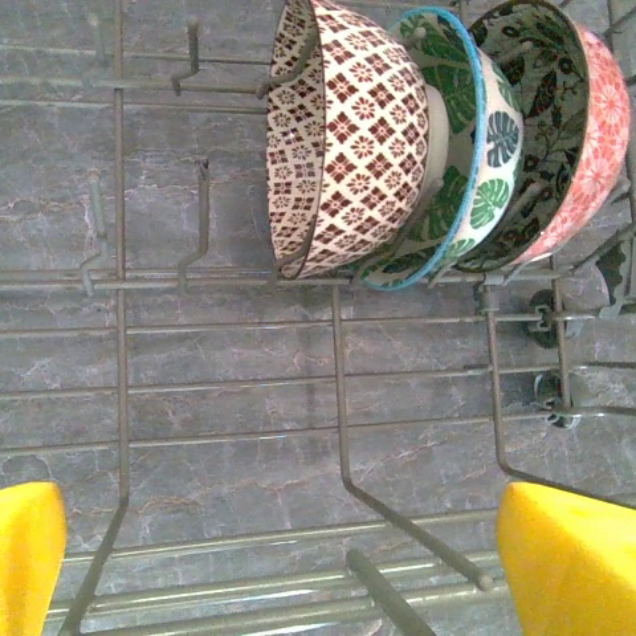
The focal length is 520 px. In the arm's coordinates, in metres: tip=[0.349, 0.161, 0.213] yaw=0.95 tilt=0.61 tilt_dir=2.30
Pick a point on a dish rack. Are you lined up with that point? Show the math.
Dish rack: pixel (220, 586)
Going straight down, the gripper lands at: (228, 426)
Offset right in the image ~ -0.009 m
Offset up in the image ~ -0.036 m
Image right, in the arm's axes = (cos(yaw), sin(yaw)) = (cos(0.95), sin(0.95)) = (0.582, 0.813)
Image up, in the arm's axes = (-sin(yaw), cos(yaw)) = (-0.813, 0.582)
Move = offset right * image right + offset up * image up = -0.009 * (0.582, 0.813) + (-0.036) * (-0.813, 0.582) = (0.024, -0.028) m
New position = tip + move = (0.349, 0.161) + (0.024, -0.028) = (0.373, 0.133) m
Distance to move = sqrt(0.024**2 + (-0.028)**2) = 0.037 m
Lined up (within 0.02 m)? 0.037 >= 0.02, so no
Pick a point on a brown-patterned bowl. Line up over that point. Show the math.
Brown-patterned bowl: pixel (347, 122)
Going straight down, the gripper lands at: (228, 426)
Offset right in the image ~ 0.031 m
Offset up in the image ~ 0.107 m
Image right, in the arm's axes = (cos(yaw), sin(yaw)) = (cos(0.95), sin(0.95)) = (0.582, 0.813)
Image up, in the arm's axes = (-sin(yaw), cos(yaw)) = (-0.813, 0.582)
Move = offset right * image right + offset up * image up = 0.031 * (0.582, 0.813) + 0.107 * (-0.813, 0.582) = (-0.069, 0.087) m
New position = tip + move = (0.349, 0.161) + (-0.069, 0.087) = (0.280, 0.248) m
Distance to move = sqrt((-0.069)**2 + 0.087**2) = 0.111 m
Lined up before moving (within 0.02 m)? 0.111 >= 0.02, so no
